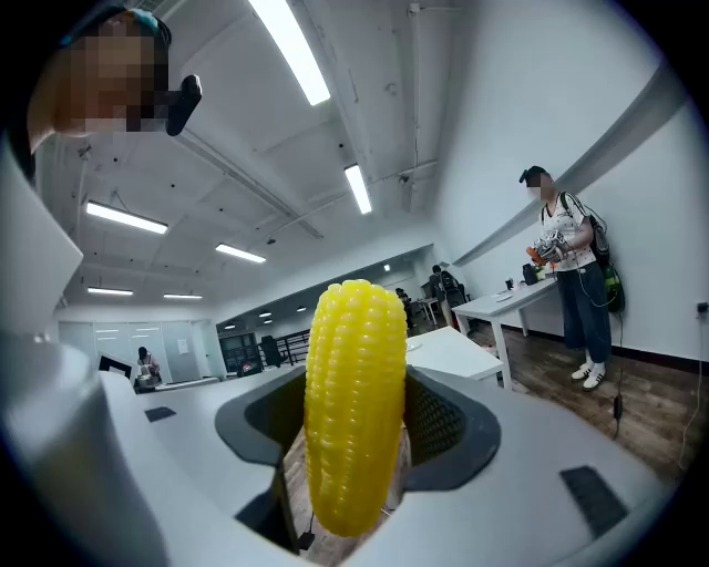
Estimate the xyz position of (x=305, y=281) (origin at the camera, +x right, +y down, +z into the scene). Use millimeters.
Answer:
(-1394, -91, 4602)

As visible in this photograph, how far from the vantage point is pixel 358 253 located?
4280 millimetres

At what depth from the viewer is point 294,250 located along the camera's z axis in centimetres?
469.5

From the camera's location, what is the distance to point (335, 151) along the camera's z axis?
2.188m

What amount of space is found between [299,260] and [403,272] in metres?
3.663

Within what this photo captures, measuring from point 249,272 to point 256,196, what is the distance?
3.281 m

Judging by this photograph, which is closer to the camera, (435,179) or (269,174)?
(269,174)

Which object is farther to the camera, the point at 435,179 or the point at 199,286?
the point at 199,286

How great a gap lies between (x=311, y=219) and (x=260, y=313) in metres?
4.072

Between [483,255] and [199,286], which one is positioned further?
[199,286]

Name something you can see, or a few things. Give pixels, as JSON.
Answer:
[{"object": "corn cob", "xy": [351, 404]}]

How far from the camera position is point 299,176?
2.496 meters

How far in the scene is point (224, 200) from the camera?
2.449 meters

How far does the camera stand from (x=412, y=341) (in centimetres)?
116.3

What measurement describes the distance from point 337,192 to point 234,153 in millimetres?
1974

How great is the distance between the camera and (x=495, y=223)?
1.667 metres

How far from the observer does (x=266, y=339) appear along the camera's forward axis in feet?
14.591

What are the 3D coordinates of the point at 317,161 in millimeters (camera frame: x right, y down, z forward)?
(-598, -1977, 2292)
